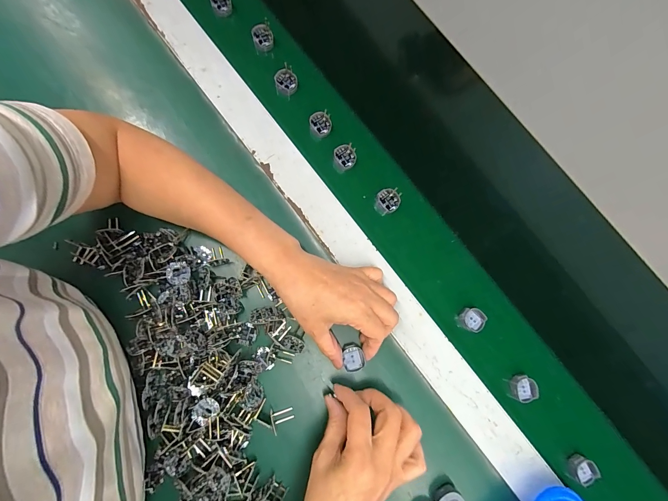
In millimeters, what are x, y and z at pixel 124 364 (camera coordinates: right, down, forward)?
(-190, 104, 282)

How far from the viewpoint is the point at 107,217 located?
344mm

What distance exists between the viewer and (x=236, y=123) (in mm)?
383

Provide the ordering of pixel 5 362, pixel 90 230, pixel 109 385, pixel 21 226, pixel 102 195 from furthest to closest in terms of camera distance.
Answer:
pixel 90 230, pixel 102 195, pixel 109 385, pixel 21 226, pixel 5 362

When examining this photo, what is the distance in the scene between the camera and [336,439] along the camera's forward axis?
0.29 meters

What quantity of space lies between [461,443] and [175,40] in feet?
1.96

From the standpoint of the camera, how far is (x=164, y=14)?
401 millimetres

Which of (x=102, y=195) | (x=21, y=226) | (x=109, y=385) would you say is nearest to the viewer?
(x=21, y=226)

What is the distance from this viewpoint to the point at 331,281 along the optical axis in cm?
29.9

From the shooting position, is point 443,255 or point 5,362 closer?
point 5,362

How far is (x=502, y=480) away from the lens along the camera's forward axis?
334mm

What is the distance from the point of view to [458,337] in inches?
15.70

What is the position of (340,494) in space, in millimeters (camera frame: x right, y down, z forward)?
(5, 196, 249)

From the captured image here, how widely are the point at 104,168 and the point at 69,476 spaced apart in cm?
24.6

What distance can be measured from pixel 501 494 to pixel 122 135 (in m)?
0.53

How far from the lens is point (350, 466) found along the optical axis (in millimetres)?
257

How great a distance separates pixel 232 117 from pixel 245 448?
379 millimetres

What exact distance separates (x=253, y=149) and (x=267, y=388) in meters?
0.27

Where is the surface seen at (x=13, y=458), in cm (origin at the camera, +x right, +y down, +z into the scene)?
(-20.1, 13.1, 19.5)

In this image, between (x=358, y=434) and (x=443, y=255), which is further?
(x=443, y=255)

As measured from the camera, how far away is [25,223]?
0.22m

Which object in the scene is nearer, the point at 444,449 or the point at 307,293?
the point at 307,293

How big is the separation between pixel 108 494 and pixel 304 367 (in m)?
0.18
